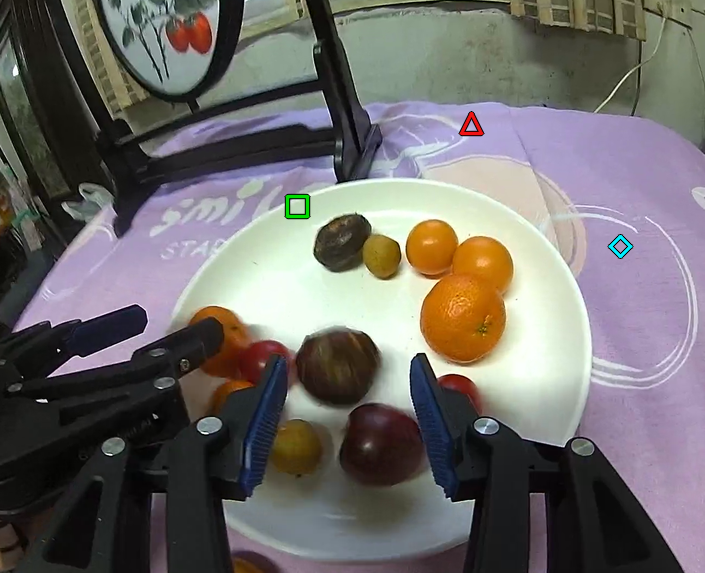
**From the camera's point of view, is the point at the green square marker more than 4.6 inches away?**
yes

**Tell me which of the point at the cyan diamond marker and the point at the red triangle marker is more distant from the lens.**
The point at the red triangle marker is the farther one.

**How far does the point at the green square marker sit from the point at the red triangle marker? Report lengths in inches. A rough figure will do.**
roughly 9 inches

